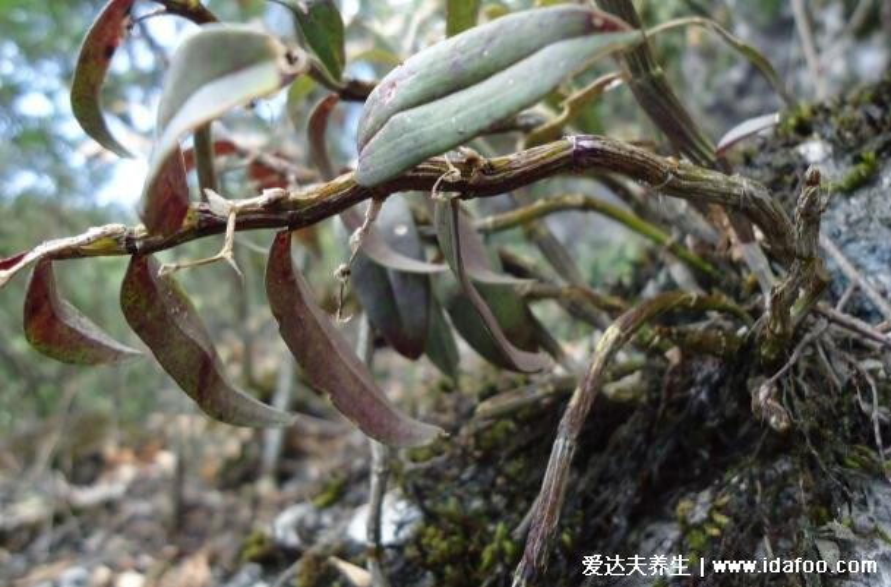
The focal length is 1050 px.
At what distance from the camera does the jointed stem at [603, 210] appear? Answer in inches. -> roughly 10.4 in
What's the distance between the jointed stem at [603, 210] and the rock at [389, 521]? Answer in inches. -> roughly 3.8 in
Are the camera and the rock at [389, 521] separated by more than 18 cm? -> yes
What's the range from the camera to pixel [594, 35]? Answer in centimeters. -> roughly 16.2 cm
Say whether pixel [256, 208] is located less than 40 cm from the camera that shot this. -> yes
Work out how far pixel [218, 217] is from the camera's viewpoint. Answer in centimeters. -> roughly 18.6 cm
